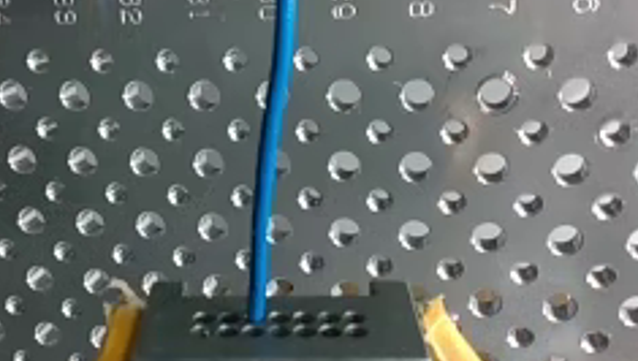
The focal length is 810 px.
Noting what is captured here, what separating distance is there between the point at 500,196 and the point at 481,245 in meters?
0.016

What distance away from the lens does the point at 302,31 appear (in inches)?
8.80

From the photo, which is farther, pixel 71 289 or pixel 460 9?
pixel 71 289

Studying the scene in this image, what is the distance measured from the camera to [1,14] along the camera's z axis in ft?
0.773

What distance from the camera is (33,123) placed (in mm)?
244

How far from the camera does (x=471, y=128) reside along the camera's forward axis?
22.4cm

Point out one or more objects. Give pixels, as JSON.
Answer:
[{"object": "blue cable", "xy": [270, 142]}]

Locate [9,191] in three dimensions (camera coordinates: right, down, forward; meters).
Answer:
(-0.098, 0.003, 0.252)

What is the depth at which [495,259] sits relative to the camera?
23.4 centimetres

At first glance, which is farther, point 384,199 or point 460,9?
point 384,199

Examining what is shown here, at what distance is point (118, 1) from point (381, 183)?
0.090 metres

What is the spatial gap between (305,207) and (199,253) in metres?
0.037

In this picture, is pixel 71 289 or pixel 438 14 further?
pixel 71 289

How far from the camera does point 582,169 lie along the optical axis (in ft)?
0.730

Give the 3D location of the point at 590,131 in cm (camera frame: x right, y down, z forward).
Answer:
(7.1, -1.3, 22.0)

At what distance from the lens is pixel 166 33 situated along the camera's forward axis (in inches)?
9.05

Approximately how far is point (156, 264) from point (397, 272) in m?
0.075

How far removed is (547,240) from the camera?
0.230 metres
